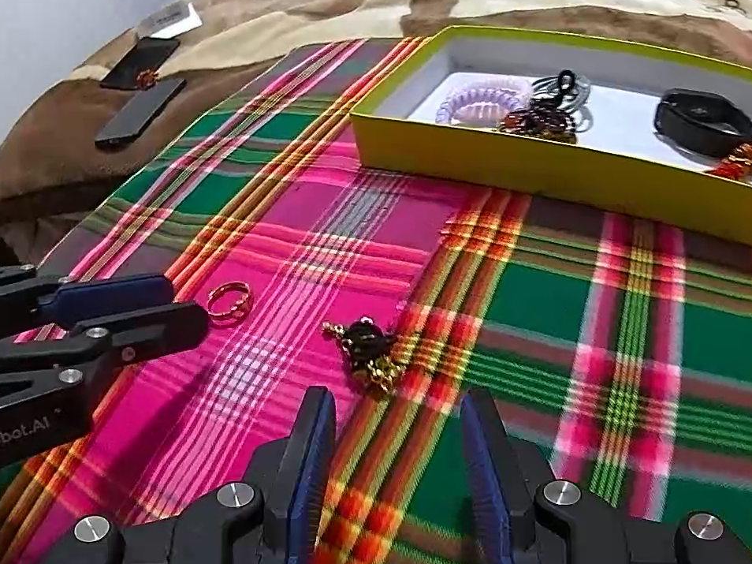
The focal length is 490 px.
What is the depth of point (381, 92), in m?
0.269
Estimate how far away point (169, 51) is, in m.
0.696
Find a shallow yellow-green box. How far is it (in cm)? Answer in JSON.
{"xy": [623, 169], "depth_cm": 19.1}
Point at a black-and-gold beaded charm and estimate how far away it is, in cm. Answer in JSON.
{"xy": [364, 343], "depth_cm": 16.7}
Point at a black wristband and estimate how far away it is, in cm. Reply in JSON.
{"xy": [679, 108], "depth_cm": 24.6}
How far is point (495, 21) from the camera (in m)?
0.579
